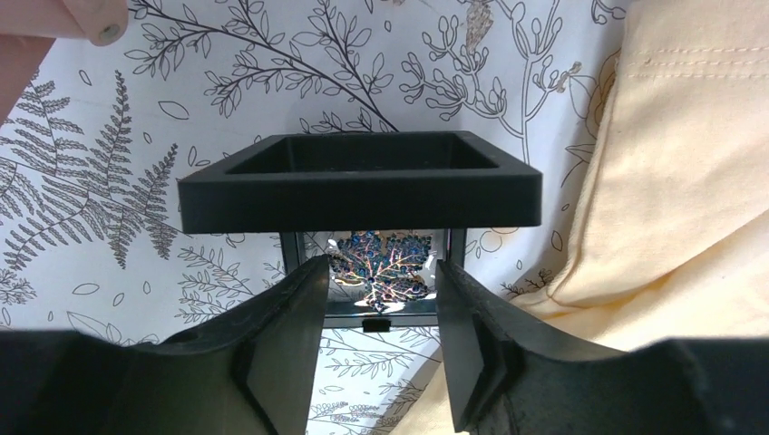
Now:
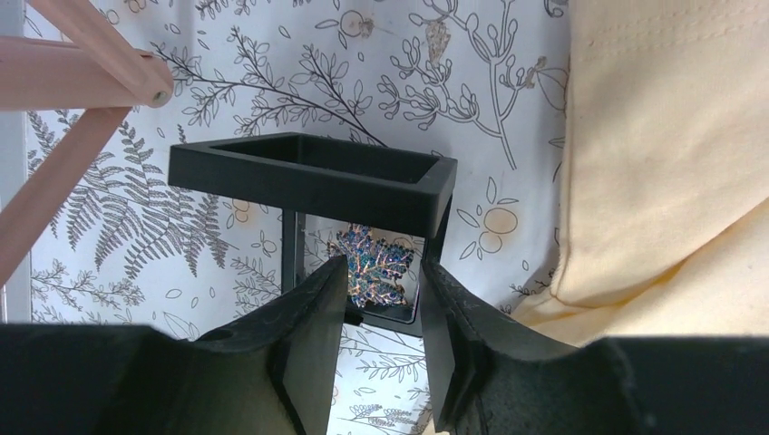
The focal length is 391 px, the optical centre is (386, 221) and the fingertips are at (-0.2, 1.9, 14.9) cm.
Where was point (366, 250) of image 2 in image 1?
[376, 251]
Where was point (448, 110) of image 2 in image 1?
[475, 102]
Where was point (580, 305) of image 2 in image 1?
[574, 306]
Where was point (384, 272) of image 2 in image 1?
[401, 268]
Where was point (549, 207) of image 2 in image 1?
[552, 211]
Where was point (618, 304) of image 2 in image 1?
[609, 305]
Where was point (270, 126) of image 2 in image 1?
[257, 91]
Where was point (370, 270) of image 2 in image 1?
[385, 270]
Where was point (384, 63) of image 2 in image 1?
[413, 39]
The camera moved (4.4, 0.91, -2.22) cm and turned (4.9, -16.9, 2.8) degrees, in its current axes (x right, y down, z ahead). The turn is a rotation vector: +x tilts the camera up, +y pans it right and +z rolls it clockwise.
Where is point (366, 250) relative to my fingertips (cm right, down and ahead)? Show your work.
Same point in image 1: (376, 251)
Lens distortion: small
Corrected for the turn = (376, 251) rotated by (-4.9, 16.9, -2.8) degrees = (497, 285)
Disparity in x = 497 - 366 = 131 px
Pixels from centre = 497 - 386 = 111 px
Depth = (focal length · move right - pixels from centre · move ahead) / disparity = (391 · 4.4 - 111 · (-2.22)) / 131 = (1720.4 - (-246.42)) / 131 = 1966.82 / 131 = 15.0 cm
Right of the camera = (x - centre x) · depth / focal length = (366 - 386) · 15.0 / 391 = -0.8 cm
Down from the camera = (y - centre y) · depth / focal length = (250 - 221) · 15.0 / 391 = 1.1 cm
From the fingertips = (right, down, depth) - fingertips = (-0.8, 1.1, 15.0) - (-0.2, 1.9, 14.9) = (-0.6, -0.8, 0.1) cm
Is that point where the fingertips would close? maybe
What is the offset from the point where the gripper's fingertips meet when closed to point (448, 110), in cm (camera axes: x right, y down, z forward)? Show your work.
Same point in image 1: (475, 102)
Lens distortion: small
Corrected for the turn = (475, 102) rotated by (-4.9, 16.9, -2.8) degrees = (599, 119)
Disparity in x = 599 - 448 = 151 px
Pixels from centre = 599 - 386 = 213 px
Depth = (focal length · move right - pixels from centre · move ahead) / disparity = (391 · 4.4 - 213 · (-2.22)) / 151 = (1720.4 - (-472.86)) / 151 = 2193.26 / 151 = 14.5 cm
Right of the camera = (x - centre x) · depth / focal length = (448 - 386) · 14.5 / 391 = 2.3 cm
Down from the camera = (y - centre y) · depth / focal length = (110 - 221) · 14.5 / 391 = -4.1 cm
From the fingertips = (right, down, depth) - fingertips = (2.3, -4.1, 14.5) - (-0.2, 1.9, 14.9) = (2.5, -6.0, -0.4) cm
Is that point where the fingertips would close? no
